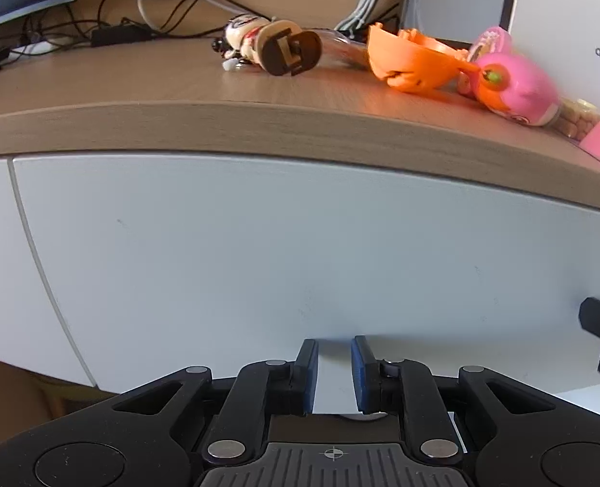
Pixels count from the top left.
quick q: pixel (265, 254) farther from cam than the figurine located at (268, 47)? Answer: no
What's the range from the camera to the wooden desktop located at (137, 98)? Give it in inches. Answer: 4.3
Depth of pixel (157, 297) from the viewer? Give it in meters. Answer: 0.136
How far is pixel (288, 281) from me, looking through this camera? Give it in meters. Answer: 0.130
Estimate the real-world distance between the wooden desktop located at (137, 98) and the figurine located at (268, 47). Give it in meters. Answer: 0.076
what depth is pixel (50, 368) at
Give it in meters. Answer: 0.177
